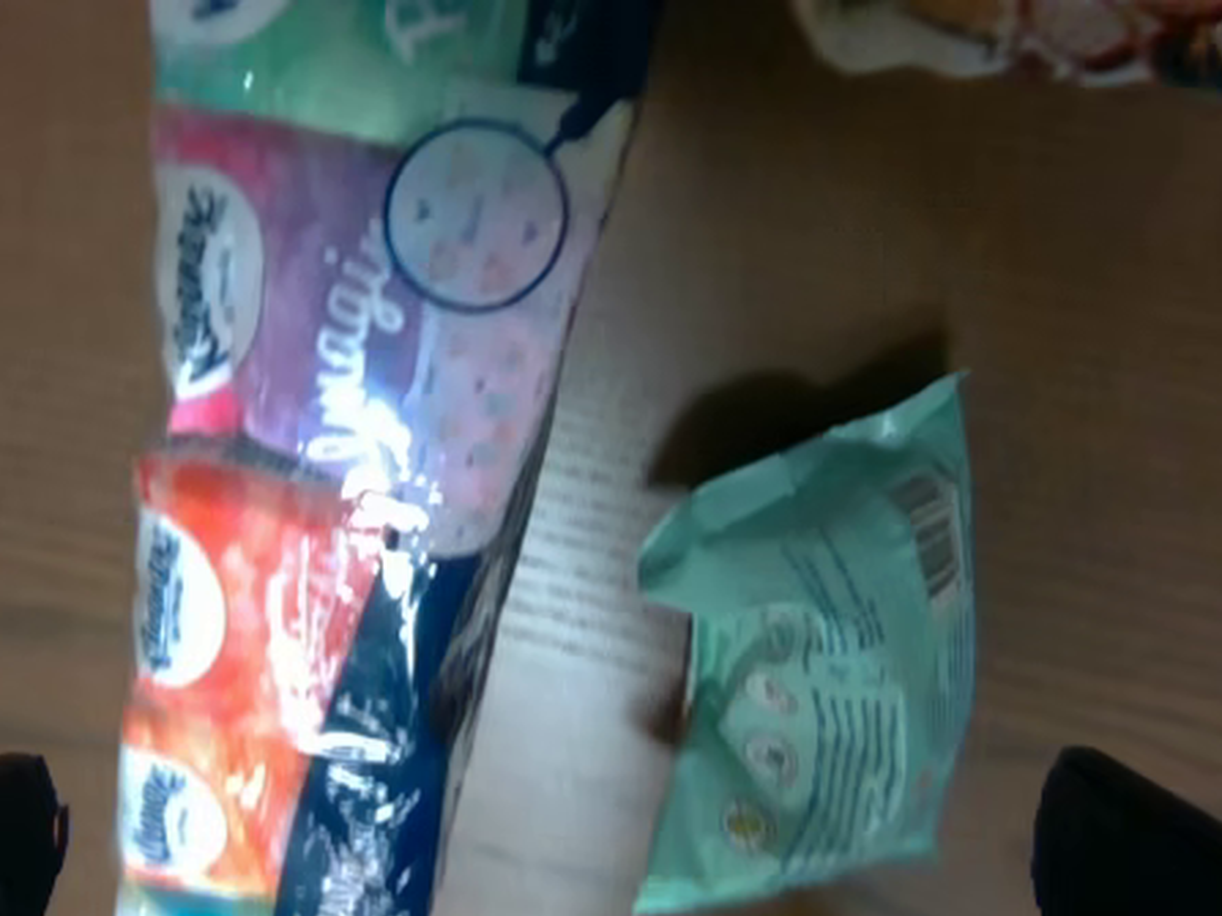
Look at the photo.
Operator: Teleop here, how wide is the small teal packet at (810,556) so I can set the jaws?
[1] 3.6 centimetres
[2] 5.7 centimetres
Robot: 2
